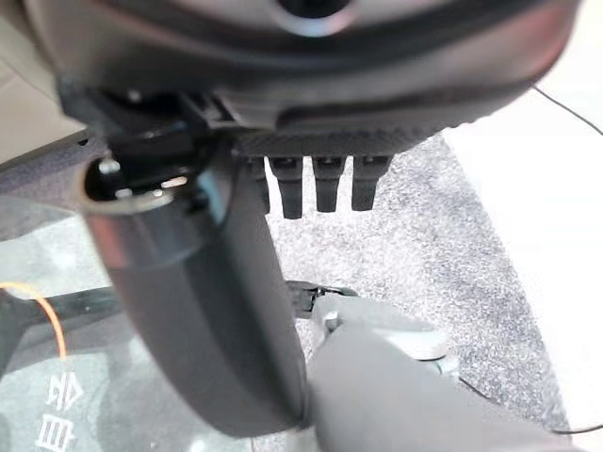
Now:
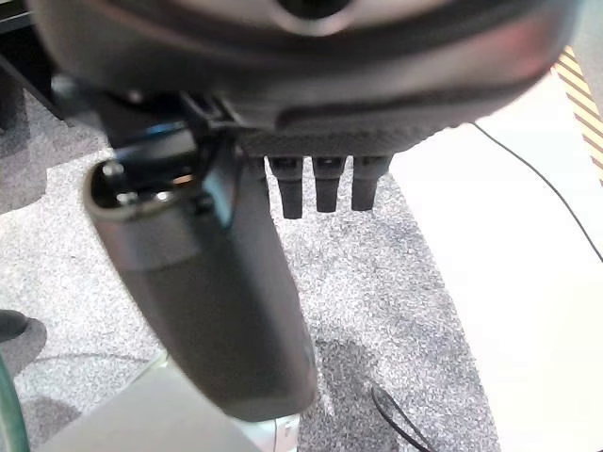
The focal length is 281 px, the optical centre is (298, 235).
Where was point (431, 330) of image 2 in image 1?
[493, 293]
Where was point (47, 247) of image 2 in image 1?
hidden
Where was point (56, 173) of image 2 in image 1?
hidden
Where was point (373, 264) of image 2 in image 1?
[432, 233]
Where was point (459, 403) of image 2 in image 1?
[521, 358]
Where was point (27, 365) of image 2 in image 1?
hidden
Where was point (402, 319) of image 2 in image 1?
[463, 283]
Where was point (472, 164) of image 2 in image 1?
[531, 126]
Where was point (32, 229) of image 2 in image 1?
hidden
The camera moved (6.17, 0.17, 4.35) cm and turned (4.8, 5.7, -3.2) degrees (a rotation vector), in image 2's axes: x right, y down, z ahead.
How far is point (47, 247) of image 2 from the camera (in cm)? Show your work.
Match in image 1: hidden, so can't triangulate
Depth by eye ~ 46.7 cm
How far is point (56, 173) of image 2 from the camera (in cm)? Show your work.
Match in image 1: hidden, so can't triangulate
Depth by eye ~ 50.5 cm
